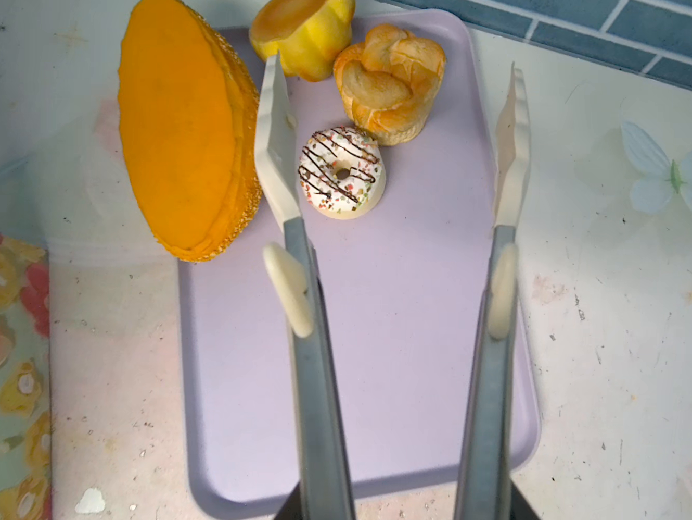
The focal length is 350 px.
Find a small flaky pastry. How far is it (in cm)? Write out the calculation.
Pixel: (388, 71)
Edges: (334, 64), (432, 103)
Apparent span = √((432 − 334)² + (103 − 64)²) = 105 px
Physical span ≈ 8.3 cm
Distance from the camera = focal length × physical span / apparent span = 350 × 8.3 / 105 = 27.7 cm
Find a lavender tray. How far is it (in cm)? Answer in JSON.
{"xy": [402, 260], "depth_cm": 29.8}
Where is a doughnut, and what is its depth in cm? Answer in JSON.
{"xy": [343, 175], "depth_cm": 28.0}
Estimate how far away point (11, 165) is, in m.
0.29
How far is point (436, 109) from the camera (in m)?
0.32
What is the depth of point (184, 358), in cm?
27.2
